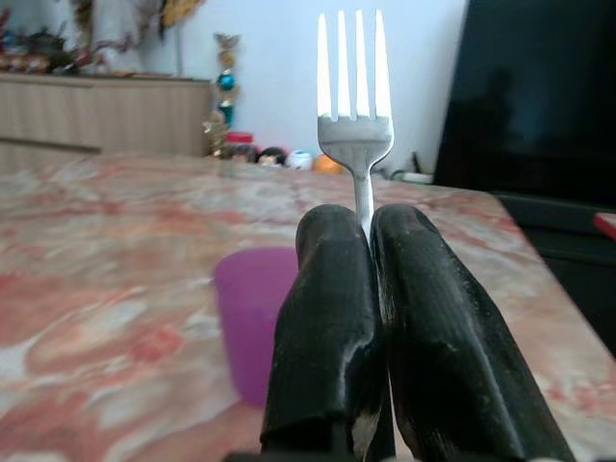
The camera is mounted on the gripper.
Question: Tell me by how much pixel column 79, row 324 is farther from the camera than pixel column 230, row 346. Give it in cm. Digits only.
Answer: 8.1

Question: Tell me by how much pixel column 111, row 260 is farther from the camera than the fork located at column 355, row 141. Give it in cm. Digits only.
Answer: 30.0

Question: Tell me by how much pixel column 190, row 170 is farther from the camera than pixel column 79, row 411. Give it in cm. Digits only.
Answer: 59.8

